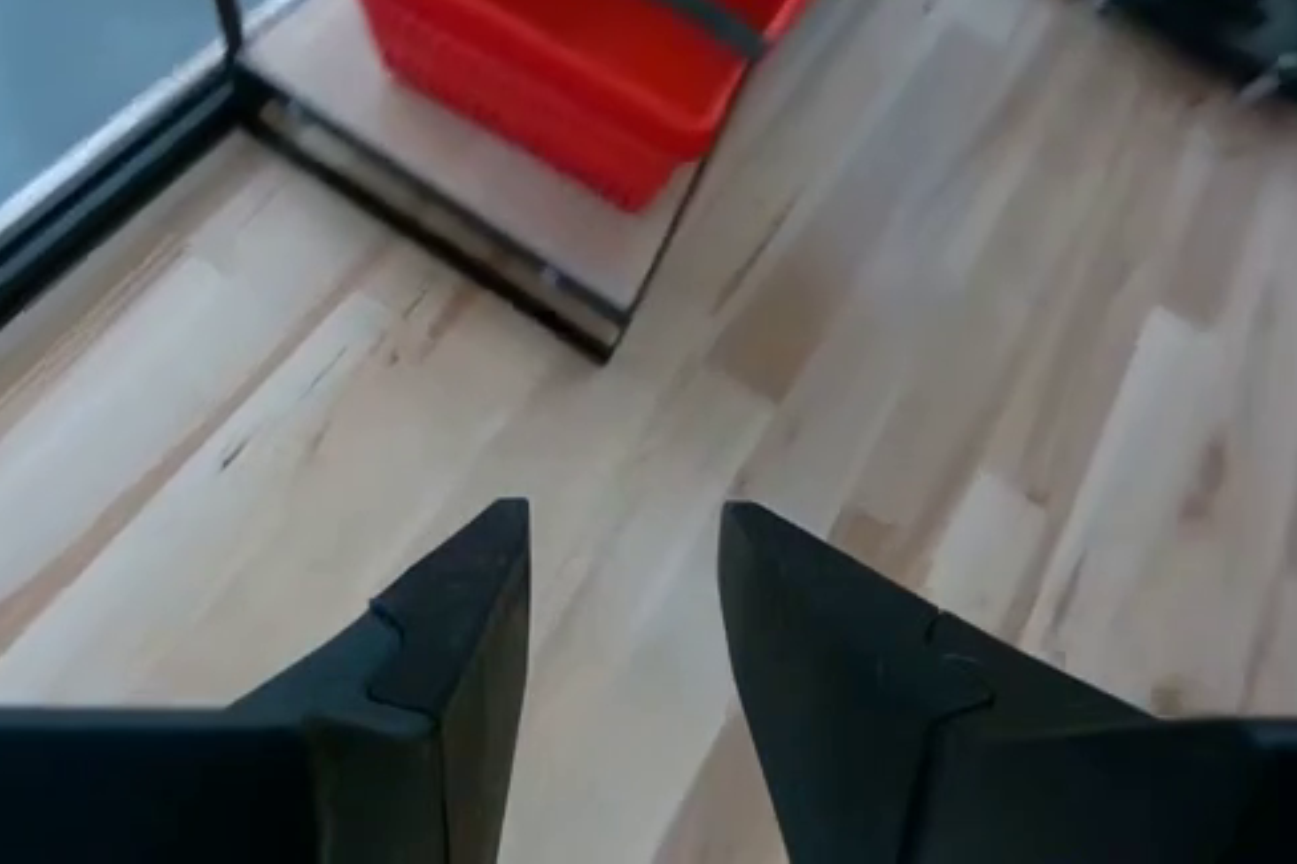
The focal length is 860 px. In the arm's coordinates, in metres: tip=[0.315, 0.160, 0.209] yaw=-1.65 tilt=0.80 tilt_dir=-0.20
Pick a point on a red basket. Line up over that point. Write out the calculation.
Red basket: at (516, 30)
Going straight down, the gripper lands at: (512, 715)
Offset right in the image ≈ -0.013 m
Offset up in the image ≈ 0.207 m
Image right, in the arm's axes = (cos(yaw), sin(yaw)) = (cos(-1.65), sin(-1.65)) = (-0.079, -0.997)
Image up, in the arm's axes = (-sin(yaw), cos(yaw)) = (0.997, -0.079)
Move = offset right × image right + offset up × image up = -0.013 × (-0.079, -0.997) + 0.207 × (0.997, -0.079) = (0.207, -0.003) m
Target = tip + move = (0.315, 0.160) + (0.207, -0.003) = (0.522, 0.157) m
Distance to move = √(0.207² + (-0.003)²) = 0.207 m
Lined up before the move (within 0.02 m)? 0.207 ≥ 0.02, so no
